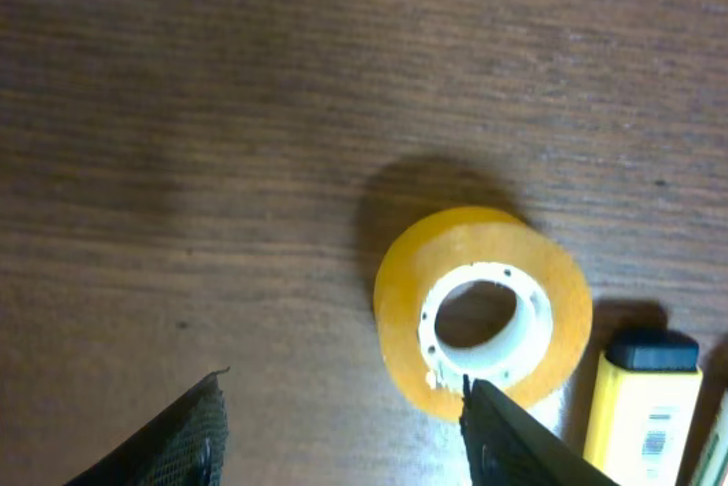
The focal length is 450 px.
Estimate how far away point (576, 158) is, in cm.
11.9
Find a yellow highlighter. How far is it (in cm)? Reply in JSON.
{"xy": [647, 383], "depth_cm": 12.1}
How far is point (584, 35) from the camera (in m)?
0.11
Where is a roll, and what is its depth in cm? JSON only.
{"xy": [470, 245], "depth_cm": 10.8}
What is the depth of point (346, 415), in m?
0.14
